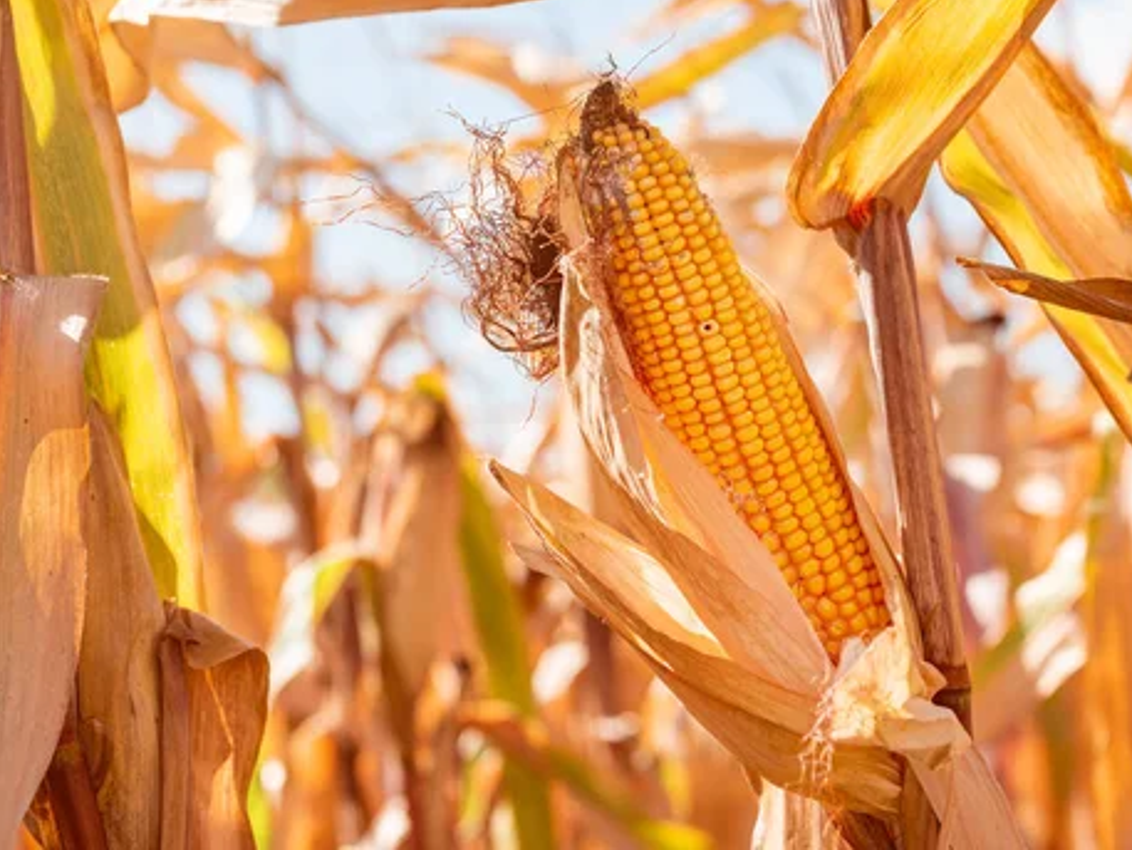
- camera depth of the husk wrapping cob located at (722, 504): 0.75 m
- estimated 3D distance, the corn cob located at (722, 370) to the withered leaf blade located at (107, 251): 0.23 m
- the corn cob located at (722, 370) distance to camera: 0.75 m
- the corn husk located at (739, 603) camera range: 0.74 m
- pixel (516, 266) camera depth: 0.81 m
